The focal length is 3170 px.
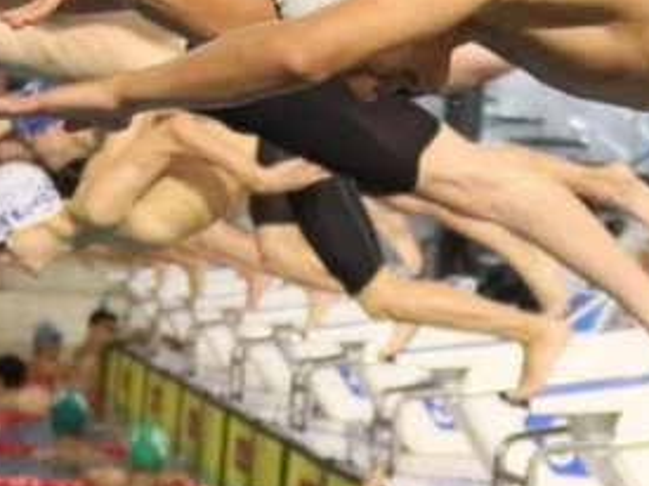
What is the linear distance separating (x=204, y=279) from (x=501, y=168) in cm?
1032

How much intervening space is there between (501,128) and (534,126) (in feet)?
0.76

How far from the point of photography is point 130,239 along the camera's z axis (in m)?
9.82

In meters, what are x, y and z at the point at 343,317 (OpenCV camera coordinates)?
(0.08, 0.31, 13.18)

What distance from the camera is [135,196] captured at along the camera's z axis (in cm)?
963

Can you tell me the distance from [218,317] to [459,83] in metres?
10.9

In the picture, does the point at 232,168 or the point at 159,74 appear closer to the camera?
the point at 159,74

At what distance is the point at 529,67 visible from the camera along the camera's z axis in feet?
13.9

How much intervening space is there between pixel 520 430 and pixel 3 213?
6.46 feet

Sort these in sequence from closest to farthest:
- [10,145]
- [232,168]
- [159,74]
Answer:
[159,74], [232,168], [10,145]

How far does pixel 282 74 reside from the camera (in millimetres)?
4010

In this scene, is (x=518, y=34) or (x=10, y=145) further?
(x=10, y=145)

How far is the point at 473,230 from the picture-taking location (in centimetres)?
830

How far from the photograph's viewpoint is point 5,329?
2064cm

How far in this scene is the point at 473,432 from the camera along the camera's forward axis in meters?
9.44

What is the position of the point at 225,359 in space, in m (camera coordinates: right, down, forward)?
(-0.49, 0.59, 16.00)

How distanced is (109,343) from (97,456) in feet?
18.1

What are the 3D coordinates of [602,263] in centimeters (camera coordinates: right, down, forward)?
(56, 4, 637)

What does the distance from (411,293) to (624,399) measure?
6.25 feet

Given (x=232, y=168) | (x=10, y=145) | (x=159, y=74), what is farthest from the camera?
(x=10, y=145)

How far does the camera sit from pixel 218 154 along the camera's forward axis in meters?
9.61

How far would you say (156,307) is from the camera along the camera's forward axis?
58.9ft
